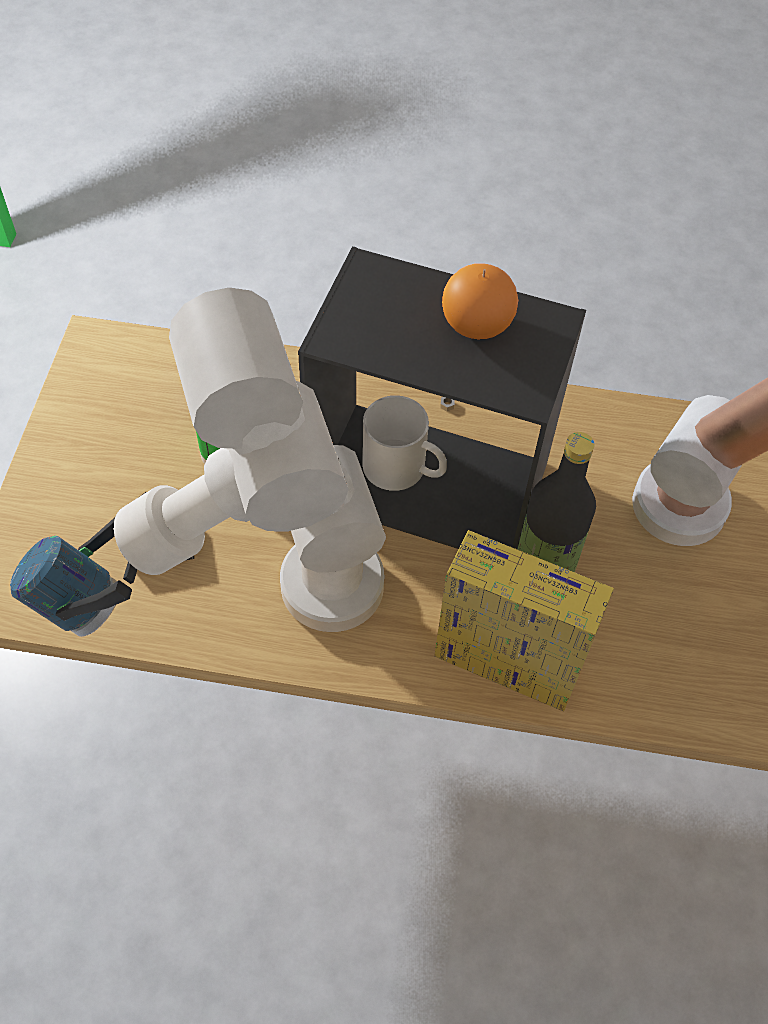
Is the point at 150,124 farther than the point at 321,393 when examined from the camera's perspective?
Yes

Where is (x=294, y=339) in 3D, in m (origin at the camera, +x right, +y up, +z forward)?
(-0.204, 0.392, 2.553)

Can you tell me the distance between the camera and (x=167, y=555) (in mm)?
1140

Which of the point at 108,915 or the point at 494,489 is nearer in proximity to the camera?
the point at 494,489

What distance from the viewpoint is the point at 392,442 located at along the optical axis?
61.10 inches

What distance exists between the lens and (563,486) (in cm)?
124.6

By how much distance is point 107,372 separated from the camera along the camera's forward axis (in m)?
1.619

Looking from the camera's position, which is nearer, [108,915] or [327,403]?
[327,403]

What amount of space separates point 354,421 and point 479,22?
208.8 cm

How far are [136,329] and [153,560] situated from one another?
62.2 cm

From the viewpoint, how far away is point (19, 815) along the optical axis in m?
1.958

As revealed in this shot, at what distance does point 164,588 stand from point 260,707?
2.284ft

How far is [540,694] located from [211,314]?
2.051 ft

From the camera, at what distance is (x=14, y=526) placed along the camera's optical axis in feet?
4.846

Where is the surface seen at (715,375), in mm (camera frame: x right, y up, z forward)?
(746, 307, 2526)

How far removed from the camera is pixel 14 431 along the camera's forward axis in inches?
94.38

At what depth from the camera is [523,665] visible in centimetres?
130.5
